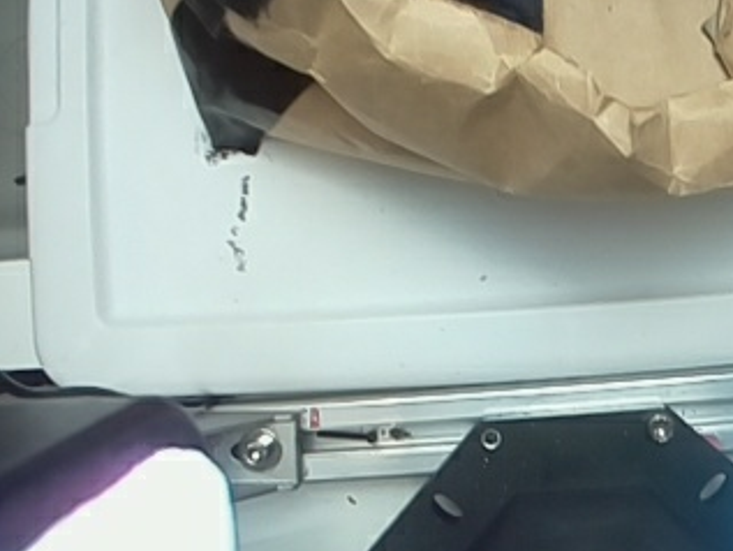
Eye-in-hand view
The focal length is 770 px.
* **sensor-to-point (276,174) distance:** 11.6 inches
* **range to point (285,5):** 6.9 inches
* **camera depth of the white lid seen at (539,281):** 10.9 inches
